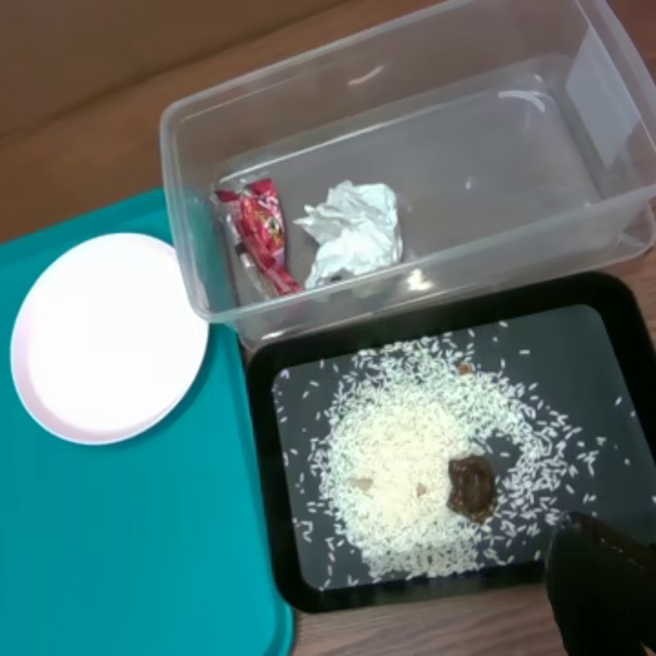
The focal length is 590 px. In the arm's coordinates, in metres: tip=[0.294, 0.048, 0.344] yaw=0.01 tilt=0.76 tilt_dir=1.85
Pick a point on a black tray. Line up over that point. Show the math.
Black tray: pixel (633, 347)
Spot straight below the gripper: (386, 516)
Error right in the picture: about 0.169 m
Error up in the picture: about 0.108 m
Picture right, in the arm's axes = (cos(yaw), sin(yaw)) = (cos(0.01), sin(0.01)) = (1.000, 0.010)
Picture up, in the arm's axes = (-sin(yaw), cos(yaw)) = (-0.010, 1.000)
Move = error right * picture right + error up * picture up = 0.169 * (1.000, 0.010) + 0.108 * (-0.010, 1.000) = (0.168, 0.110) m
New position = tip + move = (0.294, 0.048) + (0.168, 0.110) = (0.462, 0.158) m
Length of the move = sqrt(0.168^2 + 0.110^2) = 0.201 m
Already lined up (within 0.02 m)? 0.201 >= 0.02, so no
